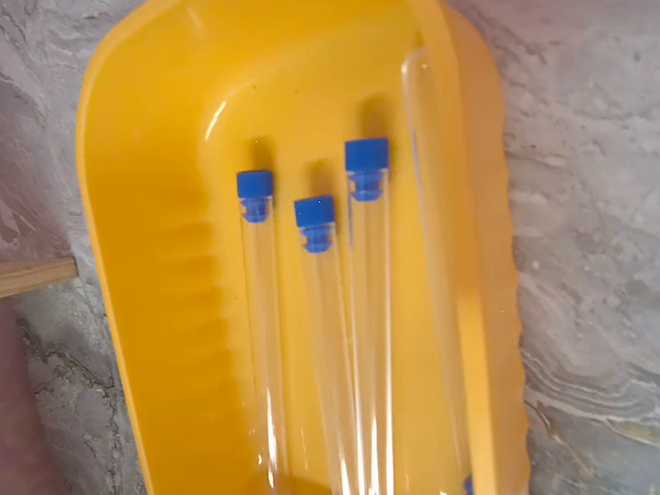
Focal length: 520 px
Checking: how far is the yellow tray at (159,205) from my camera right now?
Estimated at 23.5 centimeters.
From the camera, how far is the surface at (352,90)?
Roughly 20.6 centimeters from the viewpoint.
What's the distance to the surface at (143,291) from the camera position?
Roughly 22.7 centimeters.
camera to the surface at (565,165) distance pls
I'd say 17.5 centimeters.
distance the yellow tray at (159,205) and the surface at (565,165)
It comes to 16.0 centimeters.
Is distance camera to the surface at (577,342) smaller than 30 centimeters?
Yes.
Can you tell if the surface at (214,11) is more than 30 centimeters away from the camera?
No.
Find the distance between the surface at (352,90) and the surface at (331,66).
Around 1.3 centimeters, point to point.
